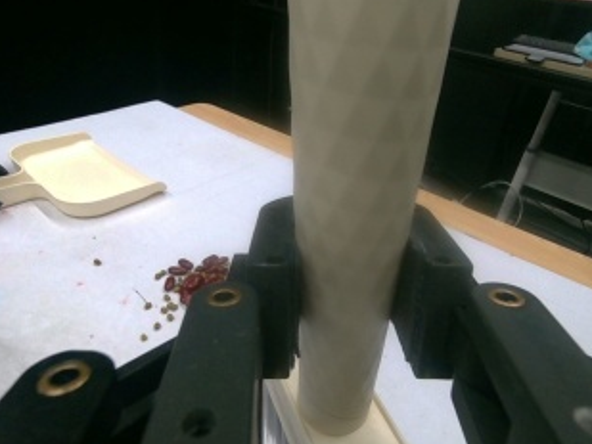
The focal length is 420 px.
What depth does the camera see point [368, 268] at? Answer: 0.081 m
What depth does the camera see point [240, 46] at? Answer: 1.528 m
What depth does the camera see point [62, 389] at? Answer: 0.056 m
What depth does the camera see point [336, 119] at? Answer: 0.064 m
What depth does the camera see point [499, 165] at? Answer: 1.684 m
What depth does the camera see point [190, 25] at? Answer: 1.488 m
